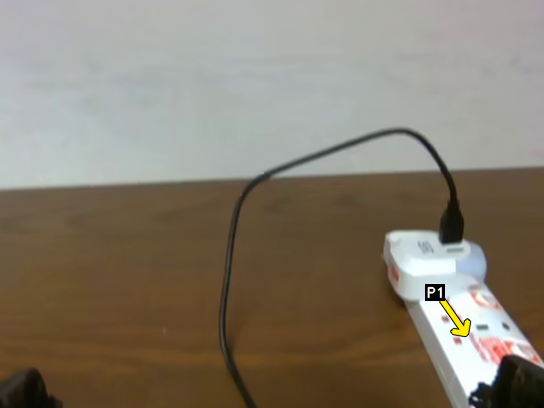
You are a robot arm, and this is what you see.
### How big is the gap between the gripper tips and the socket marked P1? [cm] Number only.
25.8

